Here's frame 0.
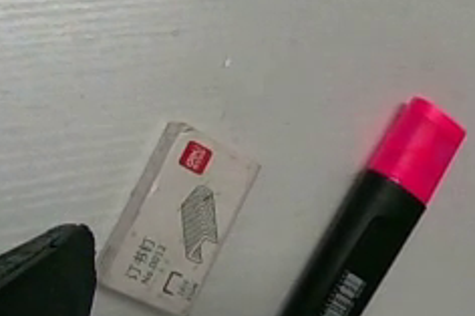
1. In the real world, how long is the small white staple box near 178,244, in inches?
2 inches
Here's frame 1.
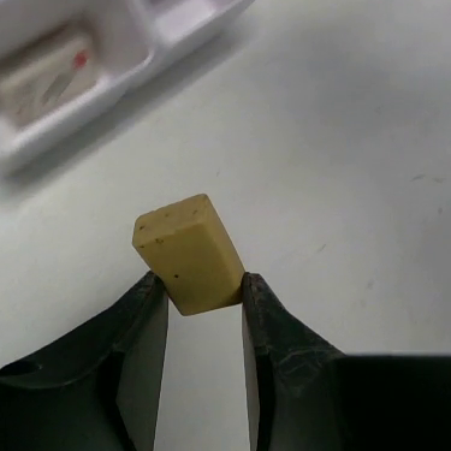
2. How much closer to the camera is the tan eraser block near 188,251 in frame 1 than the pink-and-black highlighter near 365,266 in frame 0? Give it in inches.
6 inches
